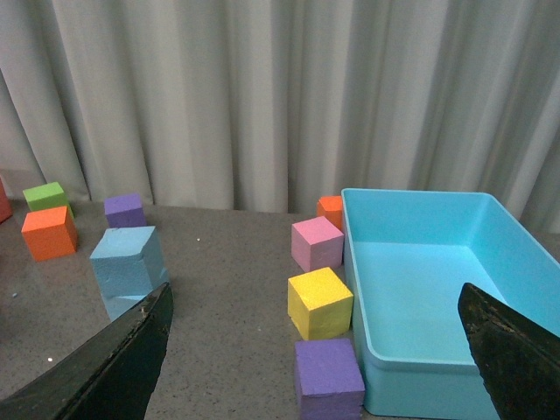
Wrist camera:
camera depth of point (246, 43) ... 0.570 metres
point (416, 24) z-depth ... 0.540 metres
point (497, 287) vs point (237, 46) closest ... point (497, 287)
